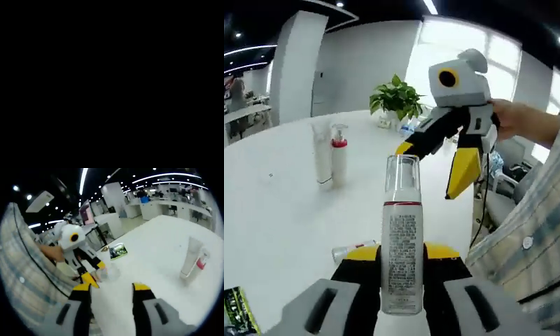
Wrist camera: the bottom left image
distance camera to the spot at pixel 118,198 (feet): 11.9
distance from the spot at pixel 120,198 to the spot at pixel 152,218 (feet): 8.9
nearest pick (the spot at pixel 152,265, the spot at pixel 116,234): spot at pixel 152,265
